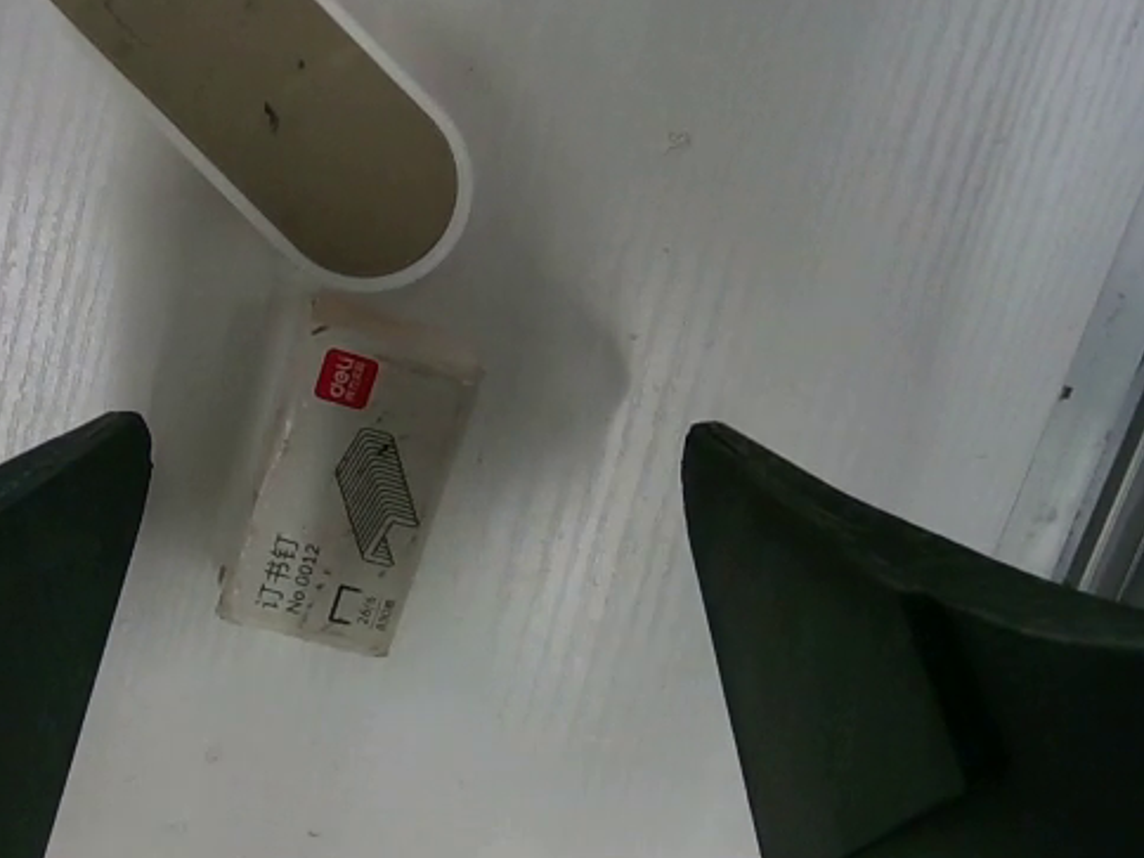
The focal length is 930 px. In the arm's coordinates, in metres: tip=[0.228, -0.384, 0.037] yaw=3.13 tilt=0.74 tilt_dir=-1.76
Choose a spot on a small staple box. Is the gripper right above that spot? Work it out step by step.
Small staple box: at (348, 478)
Going straight down, the gripper lands at: (410, 436)
Offset right in the image ≈ -0.011 m
Offset up in the image ≈ -0.006 m
Image right, in the arm's axes = (cos(yaw), sin(yaw)) = (cos(3.13), sin(3.13)) = (-1.000, 0.012)
Image up, in the arm's axes = (-sin(yaw), cos(yaw)) = (-0.012, -1.000)
Move = offset right × image right + offset up × image up = -0.011 × (-1.000, 0.012) + (-0.006) × (-0.012, -1.000) = (0.011, 0.006) m
Goal = tip + move = (0.228, -0.384) + (0.011, 0.006) = (0.239, -0.378) m
Distance to move = √(0.011² + 0.006²) = 0.013 m
Lined up (within 0.02 m)? 0.013 < 0.02, so yes
